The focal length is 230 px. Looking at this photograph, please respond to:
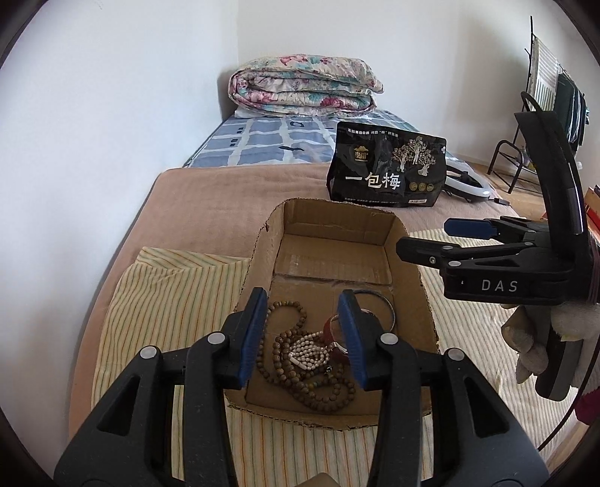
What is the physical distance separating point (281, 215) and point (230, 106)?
3.638ft

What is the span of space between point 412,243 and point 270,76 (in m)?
1.03

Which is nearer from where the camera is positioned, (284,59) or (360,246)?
(360,246)

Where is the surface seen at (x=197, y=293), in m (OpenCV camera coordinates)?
(-0.126, 0.069, 0.258)

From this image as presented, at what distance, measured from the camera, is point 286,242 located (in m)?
0.33

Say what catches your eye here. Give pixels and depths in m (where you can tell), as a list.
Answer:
- shallow open brown cardboard box (412, 270)
- short white bead strand (308, 350)
- long brown wooden bead necklace (300, 378)
- yellow striped cloth (168, 292): 0.251 m

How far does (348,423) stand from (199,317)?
7.44 inches

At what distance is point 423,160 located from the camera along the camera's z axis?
0.39 m

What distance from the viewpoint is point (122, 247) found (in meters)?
0.33

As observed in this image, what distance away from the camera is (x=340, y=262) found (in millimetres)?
305

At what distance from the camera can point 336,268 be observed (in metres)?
0.30

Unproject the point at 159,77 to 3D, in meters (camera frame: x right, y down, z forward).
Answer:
(-0.338, -0.381, 0.376)

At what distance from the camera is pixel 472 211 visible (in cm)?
43.8

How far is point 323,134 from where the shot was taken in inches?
30.42

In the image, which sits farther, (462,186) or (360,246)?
(462,186)

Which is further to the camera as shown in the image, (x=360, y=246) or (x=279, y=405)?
(x=360, y=246)

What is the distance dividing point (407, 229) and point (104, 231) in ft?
1.70

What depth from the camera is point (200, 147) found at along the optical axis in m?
0.72
